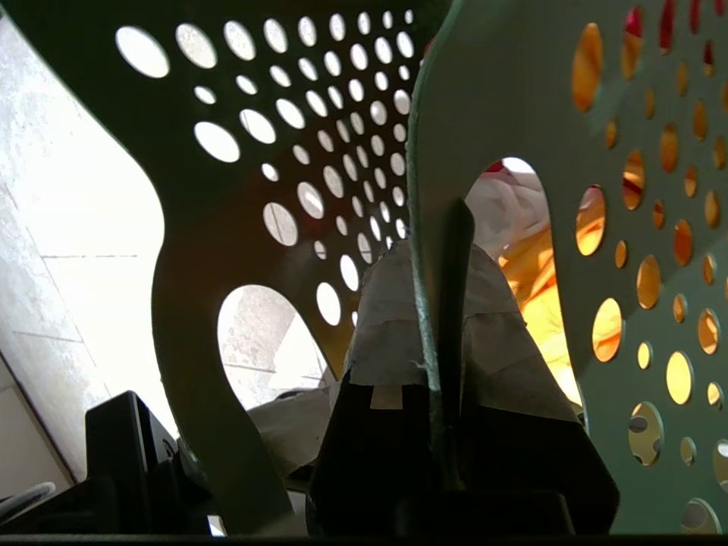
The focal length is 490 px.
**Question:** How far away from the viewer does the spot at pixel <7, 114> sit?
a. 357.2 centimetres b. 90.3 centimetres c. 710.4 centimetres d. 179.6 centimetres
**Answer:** b

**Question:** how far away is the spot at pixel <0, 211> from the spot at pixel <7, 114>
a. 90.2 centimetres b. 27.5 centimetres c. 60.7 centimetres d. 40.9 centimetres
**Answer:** b

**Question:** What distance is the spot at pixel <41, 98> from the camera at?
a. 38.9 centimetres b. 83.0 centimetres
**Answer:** b

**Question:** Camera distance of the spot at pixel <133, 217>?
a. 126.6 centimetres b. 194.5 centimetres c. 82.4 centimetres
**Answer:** c

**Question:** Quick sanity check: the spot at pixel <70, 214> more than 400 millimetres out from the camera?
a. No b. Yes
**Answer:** b

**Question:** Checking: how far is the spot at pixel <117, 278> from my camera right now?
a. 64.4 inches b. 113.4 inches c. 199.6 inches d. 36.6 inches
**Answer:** d

